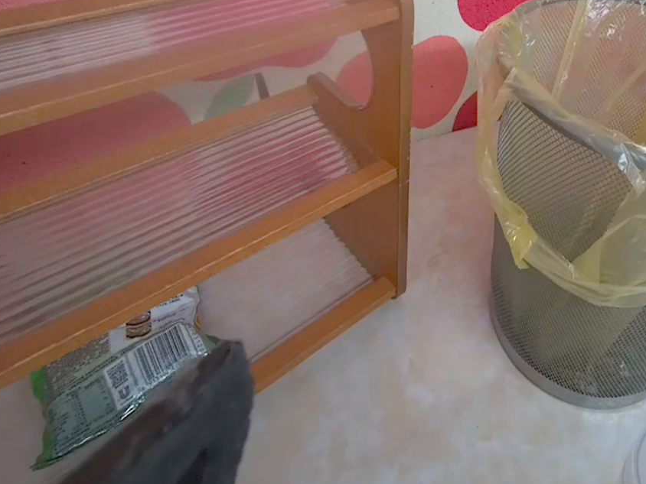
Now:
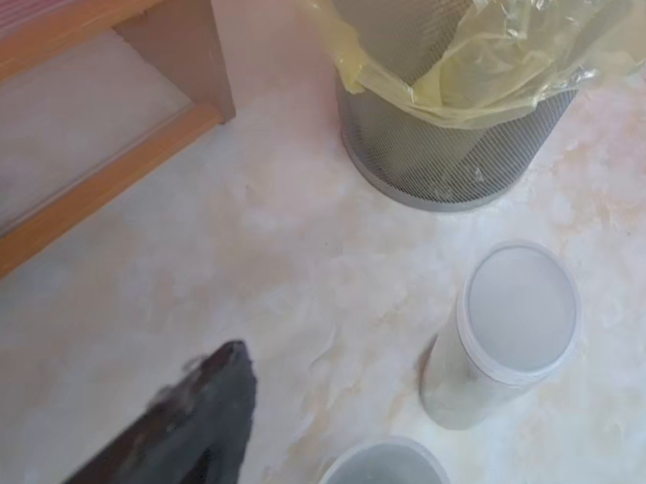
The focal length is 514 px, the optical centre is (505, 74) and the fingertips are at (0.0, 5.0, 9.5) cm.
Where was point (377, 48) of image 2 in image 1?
[543, 229]
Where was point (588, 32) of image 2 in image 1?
out of view
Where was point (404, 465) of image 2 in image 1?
out of view
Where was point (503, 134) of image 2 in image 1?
out of view
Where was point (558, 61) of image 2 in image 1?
out of view
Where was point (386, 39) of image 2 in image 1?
[549, 221]
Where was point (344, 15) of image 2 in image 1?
[515, 200]
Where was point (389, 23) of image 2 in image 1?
[552, 208]
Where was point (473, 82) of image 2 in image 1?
[629, 260]
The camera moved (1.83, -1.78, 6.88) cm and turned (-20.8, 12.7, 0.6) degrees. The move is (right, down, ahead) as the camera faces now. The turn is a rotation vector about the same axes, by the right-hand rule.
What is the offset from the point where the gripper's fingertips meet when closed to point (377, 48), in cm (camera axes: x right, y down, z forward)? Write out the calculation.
Match in image 1: (543, 229)
Lens distortion: small
Corrected for the turn = (543, 229) rotated by (20.8, -12.7, -0.6) degrees = (429, 38)
Shift in x = 429 - 377 = 52 px
Pixels from centre = 429 - 505 = -76 px
Depth = (focal length * move right - pixels from centre * move ahead) / shift = (514 * 1.83 - (-76) * 6.88) / 52 = (940.62 - (-522.88)) / 52 = 1463.5 / 52 = 28.1 cm
Right of the camera = (x - centre x) * depth / focal length = (377 - 505) * 28.1 / 514 = -7.0 cm
Down from the camera = (y - centre y) * depth / focal length = (48 - 74) * 28.1 / 514 = -1.4 cm
Offset = (right, down, depth) - fingertips = (-7.0, -1.4, 28.1) - (0.0, 5.0, 9.5) = (-7.0, -6.4, 18.6) cm
Between the fingers? no
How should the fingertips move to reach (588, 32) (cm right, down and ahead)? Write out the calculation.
Match in image 1: out of view, so can't triangulate
Depth ≈ 25.2 cm
Right of the camera ≈ 4.0 cm
Down from the camera ≈ -1.9 cm
Offset = (right, down, depth) - fingertips = (4.0, -1.9, 25.2) - (0.0, 5.0, 9.5) = (4.0, -6.9, 15.7) cm
Between the fingers? no
